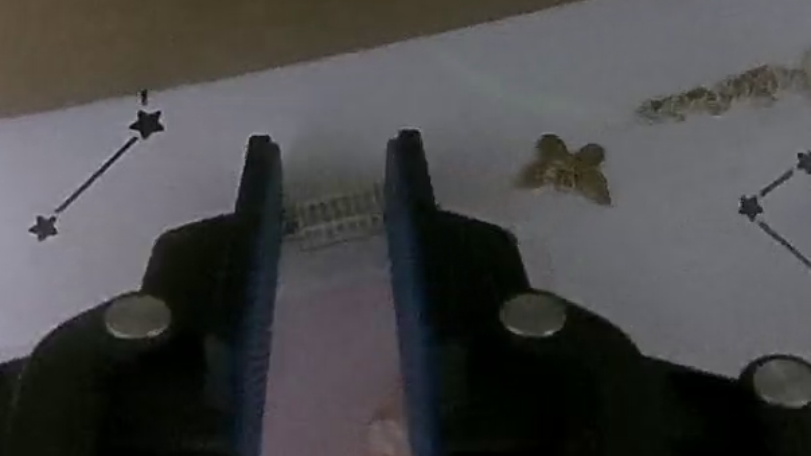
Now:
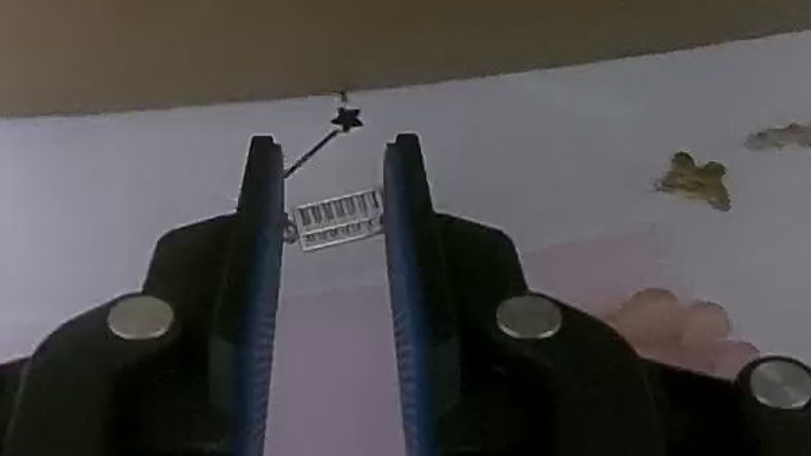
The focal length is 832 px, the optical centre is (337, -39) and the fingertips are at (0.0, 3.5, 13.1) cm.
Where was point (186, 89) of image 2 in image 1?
[5, 97]
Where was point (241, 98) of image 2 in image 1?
[65, 103]
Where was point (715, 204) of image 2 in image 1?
[593, 198]
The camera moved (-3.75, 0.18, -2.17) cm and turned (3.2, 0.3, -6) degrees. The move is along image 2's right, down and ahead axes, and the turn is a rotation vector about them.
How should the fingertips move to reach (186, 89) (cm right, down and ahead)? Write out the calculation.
Match in image 1: (5, 97)
Lens distortion: too large to triangulate
Estimated depth: about 15.3 cm
Right of the camera = (x - centre x) * depth / focal length = (186 - 337) * 15.3 / 832 = -2.8 cm
Down from the camera = (y - centre y) * depth / focal length = (89 - (-39)) * 15.3 / 832 = 2.4 cm
From the fingertips = (right, down, depth) - fingertips = (-2.8, 2.4, 15.3) - (0.0, 3.5, 13.1) = (-2.8, -1.1, 2.2) cm
Between the fingers? no
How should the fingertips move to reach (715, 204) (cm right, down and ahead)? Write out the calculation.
Match in image 1: (593, 198)
Lens distortion: too large to triangulate
Estimated depth: about 14.8 cm
Right of the camera: about 7.5 cm
Down from the camera: about 4.8 cm
From the fingertips = (right, down, depth) - fingertips = (7.5, 4.8, 14.8) - (0.0, 3.5, 13.1) = (7.5, 1.3, 1.7) cm
Between the fingers? no
